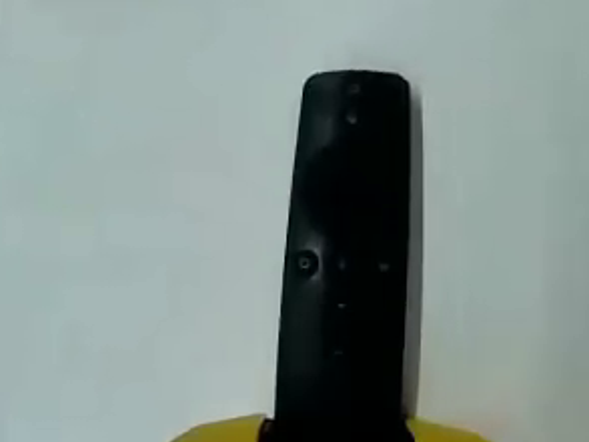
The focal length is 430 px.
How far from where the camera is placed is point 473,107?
0.134 m

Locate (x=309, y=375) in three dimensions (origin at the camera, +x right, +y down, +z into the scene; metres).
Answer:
(0.003, 0.041, 0.108)

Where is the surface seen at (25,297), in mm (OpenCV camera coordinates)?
(-154, 45, 203)

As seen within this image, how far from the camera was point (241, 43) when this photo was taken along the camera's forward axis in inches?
6.79

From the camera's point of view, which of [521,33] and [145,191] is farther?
[145,191]

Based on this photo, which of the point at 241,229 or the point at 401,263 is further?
the point at 241,229

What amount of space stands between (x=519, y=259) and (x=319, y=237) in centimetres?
6.6

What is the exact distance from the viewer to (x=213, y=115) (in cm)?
17.1

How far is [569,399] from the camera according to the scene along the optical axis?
0.358 ft

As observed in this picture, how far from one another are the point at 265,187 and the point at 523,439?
13.0 cm

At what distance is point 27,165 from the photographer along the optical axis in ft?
0.717

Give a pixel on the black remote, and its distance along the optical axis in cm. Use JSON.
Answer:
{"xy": [345, 277], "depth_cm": 11.2}

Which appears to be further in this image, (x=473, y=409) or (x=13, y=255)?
(x=13, y=255)

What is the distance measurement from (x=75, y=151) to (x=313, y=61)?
0.134 m

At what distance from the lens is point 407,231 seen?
0.116 meters

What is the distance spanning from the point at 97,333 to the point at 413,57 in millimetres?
181

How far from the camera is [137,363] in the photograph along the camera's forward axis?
16.8 cm

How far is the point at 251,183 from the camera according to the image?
160mm
